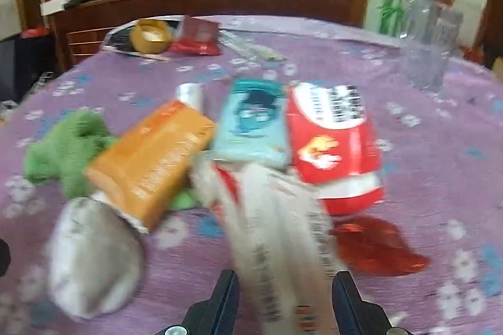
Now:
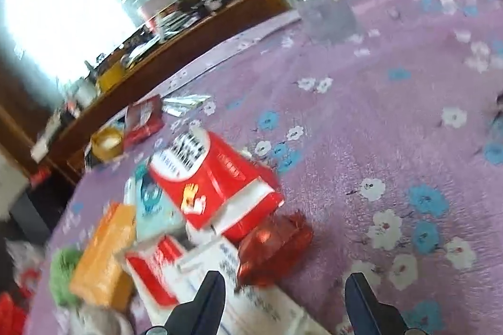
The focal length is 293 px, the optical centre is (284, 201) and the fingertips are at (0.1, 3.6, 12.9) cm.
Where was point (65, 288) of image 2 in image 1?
[73, 164]
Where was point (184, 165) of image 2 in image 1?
[334, 115]
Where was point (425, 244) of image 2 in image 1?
[491, 288]
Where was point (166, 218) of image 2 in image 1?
[267, 150]
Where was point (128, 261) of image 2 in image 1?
[217, 174]
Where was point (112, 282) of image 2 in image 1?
[155, 190]
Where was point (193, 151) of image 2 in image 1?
[352, 109]
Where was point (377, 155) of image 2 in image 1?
[459, 205]
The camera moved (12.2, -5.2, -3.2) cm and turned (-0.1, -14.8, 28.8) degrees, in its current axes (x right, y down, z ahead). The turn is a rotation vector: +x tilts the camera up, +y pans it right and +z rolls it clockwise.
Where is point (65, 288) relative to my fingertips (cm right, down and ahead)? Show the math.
Match in image 1: (73, 164)
Lens distortion: too large to triangulate
Depth by eye ≈ 22.2 cm
Right of the camera ≈ -21.9 cm
Down from the camera ≈ 8.7 cm
From the fingertips = (right, down, depth) − fingertips = (-21.9, 8.7, 22.2) − (0.1, 3.6, 12.9) = (-22.0, 5.1, 9.3) cm
Is that point where the fingertips would close? no
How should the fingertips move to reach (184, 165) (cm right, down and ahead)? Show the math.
Match in image 1: (334, 115)
Lens distortion: small
Without the rotation = (334, 115) rotated by (0.1, 14.8, -28.8) degrees = (361, 76)
Disparity in x = 361 − 184 = 177 px
Pixels from centre = 361 − 284 = 77 px
Depth = (focal length × move right − pixels from centre × move ahead) ÷ disparity = (293 × 12.2 − 77 × (-3.2)) ÷ 177 = (3574.6 − (-246.4)) ÷ 177 = 3821 ÷ 177 = 21.6 cm
Right of the camera ≈ -7.7 cm
Down from the camera ≈ -2.8 cm
From the fingertips = (right, down, depth) − fingertips = (-7.7, -2.8, 21.6) − (0.1, 3.6, 12.9) = (-7.8, -6.4, 8.7) cm
Is that point where the fingertips would close? no
